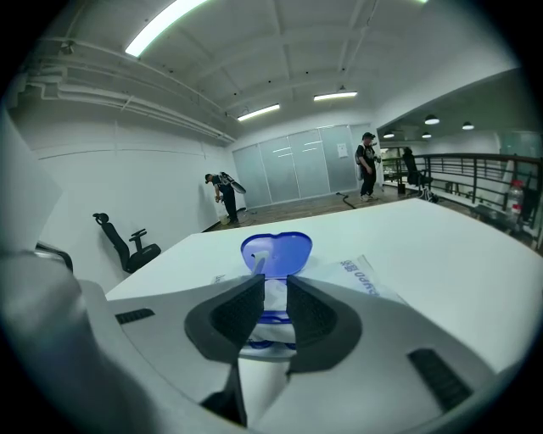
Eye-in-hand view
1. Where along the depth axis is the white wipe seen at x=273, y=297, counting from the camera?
11 cm
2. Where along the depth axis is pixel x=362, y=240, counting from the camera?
21 cm
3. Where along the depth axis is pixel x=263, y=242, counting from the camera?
20 cm
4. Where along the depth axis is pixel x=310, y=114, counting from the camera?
354 cm
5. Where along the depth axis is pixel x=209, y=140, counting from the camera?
351 cm
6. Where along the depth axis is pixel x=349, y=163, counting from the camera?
371 cm
